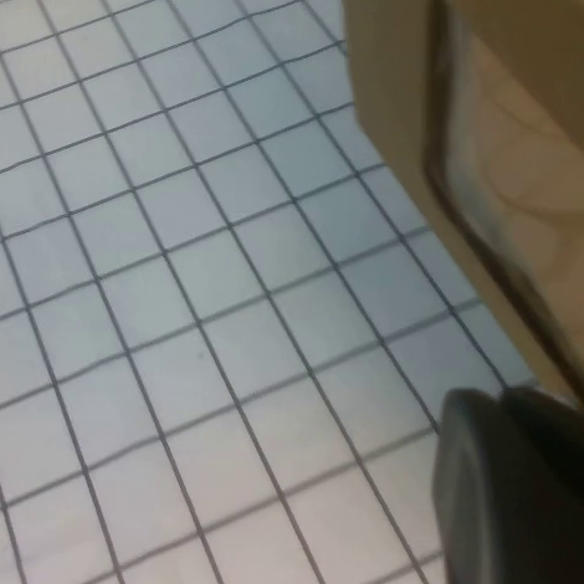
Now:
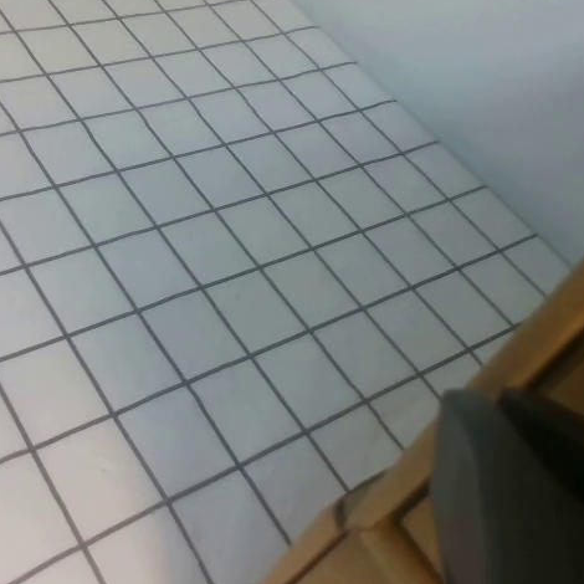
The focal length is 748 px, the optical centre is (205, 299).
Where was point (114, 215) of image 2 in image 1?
out of view
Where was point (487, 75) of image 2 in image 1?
out of view
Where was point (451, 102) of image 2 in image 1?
out of view
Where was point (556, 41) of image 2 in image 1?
out of view
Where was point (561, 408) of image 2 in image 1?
on the gripper
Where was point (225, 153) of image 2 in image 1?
out of view
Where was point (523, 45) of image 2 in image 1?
out of view
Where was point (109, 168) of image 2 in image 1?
out of view
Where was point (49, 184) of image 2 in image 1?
out of view
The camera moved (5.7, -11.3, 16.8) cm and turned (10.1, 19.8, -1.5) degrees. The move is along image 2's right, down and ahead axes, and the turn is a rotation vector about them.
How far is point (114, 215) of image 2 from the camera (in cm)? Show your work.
Match in image 1: out of view, so can't triangulate
Estimated depth ~ 45.6 cm
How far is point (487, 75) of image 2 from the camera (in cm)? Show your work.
Match in image 1: out of view, so can't triangulate
Estimated depth ~ 54.6 cm
